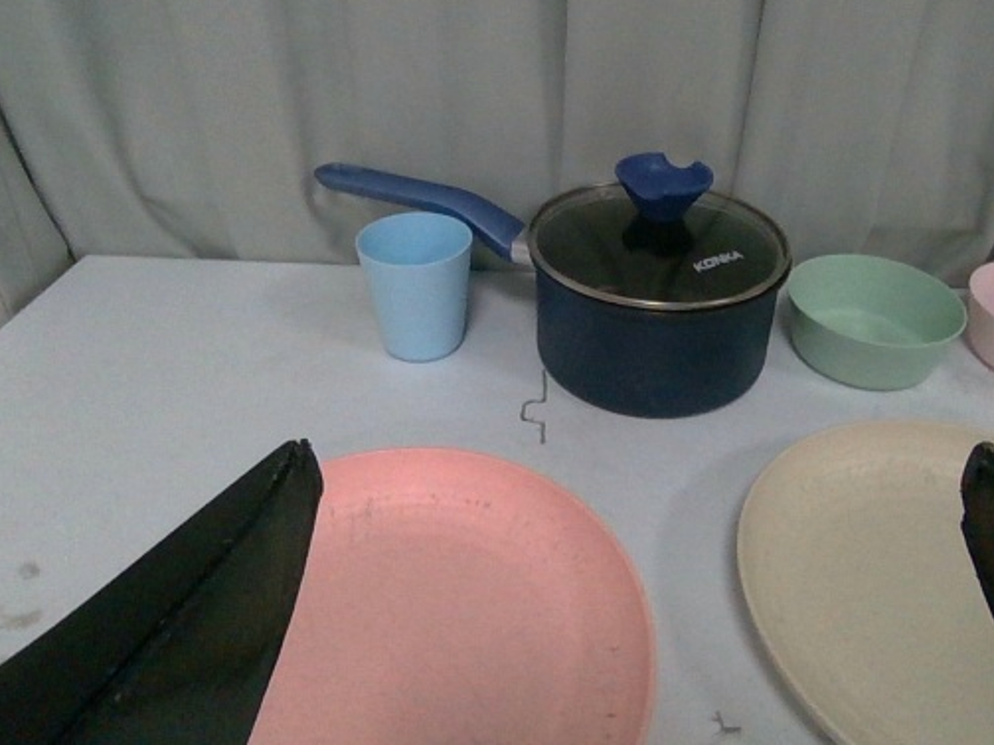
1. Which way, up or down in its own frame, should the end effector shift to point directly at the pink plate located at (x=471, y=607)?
Down.
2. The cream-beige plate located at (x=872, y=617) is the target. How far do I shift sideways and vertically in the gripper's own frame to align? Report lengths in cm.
14.3 centimeters right / 25.4 centimeters down.
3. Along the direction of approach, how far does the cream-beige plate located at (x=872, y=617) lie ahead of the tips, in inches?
6.5 inches.
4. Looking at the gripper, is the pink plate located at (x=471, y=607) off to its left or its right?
Left.
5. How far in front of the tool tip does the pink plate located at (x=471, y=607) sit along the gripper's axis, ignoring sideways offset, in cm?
17.0 centimeters.
